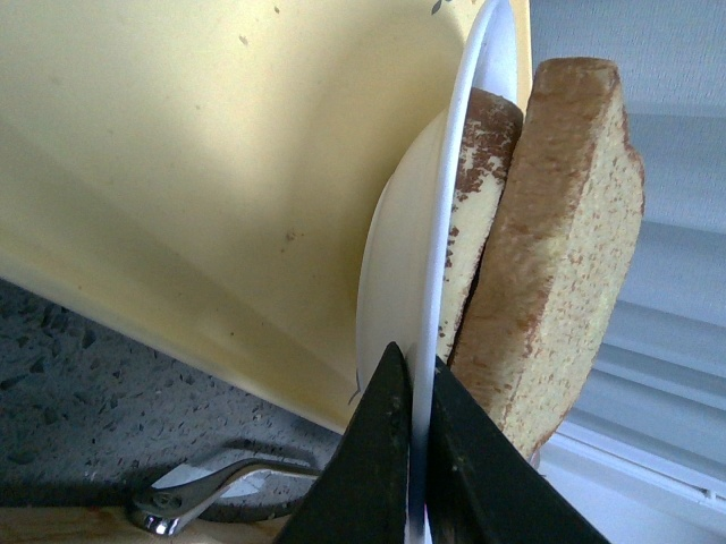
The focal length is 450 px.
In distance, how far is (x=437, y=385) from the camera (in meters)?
0.08

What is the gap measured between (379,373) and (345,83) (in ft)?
0.29

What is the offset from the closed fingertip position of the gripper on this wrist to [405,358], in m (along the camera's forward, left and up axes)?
(-0.013, 0.002, 0.003)

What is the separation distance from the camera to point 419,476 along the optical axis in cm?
7.5

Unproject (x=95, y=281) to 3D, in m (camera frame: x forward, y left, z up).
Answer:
(0.078, 0.046, 0.000)

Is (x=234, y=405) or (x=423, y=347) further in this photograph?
(x=234, y=405)

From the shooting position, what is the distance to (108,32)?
7.1 centimetres

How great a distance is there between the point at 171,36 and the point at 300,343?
3.44 inches

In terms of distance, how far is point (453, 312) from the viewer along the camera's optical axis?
4.01 inches

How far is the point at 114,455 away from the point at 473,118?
11.2 cm

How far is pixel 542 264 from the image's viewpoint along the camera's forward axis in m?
0.10

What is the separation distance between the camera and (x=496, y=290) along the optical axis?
4.04 inches

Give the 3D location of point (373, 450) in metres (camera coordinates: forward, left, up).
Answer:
(0.067, -0.002, -0.025)

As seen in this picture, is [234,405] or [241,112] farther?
[234,405]

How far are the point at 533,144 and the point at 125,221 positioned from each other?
0.09 metres

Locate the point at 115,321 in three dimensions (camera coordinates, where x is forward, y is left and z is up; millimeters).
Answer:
(81, 45, -8)

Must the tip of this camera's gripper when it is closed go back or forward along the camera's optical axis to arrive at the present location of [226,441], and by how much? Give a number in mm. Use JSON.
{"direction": "forward", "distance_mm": 21}

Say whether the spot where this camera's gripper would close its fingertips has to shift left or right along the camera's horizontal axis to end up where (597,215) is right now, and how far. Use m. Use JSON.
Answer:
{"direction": "right", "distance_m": 0.048}

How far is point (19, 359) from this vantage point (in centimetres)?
7.4

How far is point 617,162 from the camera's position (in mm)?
114

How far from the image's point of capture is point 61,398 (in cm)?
8.2

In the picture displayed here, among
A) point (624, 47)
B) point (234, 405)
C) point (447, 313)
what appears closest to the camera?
point (447, 313)

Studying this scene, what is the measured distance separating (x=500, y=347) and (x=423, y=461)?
36mm

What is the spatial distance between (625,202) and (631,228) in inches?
0.72

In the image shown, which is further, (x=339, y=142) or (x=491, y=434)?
(x=339, y=142)

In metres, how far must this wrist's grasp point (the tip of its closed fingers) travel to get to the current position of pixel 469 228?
0.03

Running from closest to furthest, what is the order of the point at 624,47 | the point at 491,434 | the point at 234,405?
the point at 491,434 → the point at 234,405 → the point at 624,47
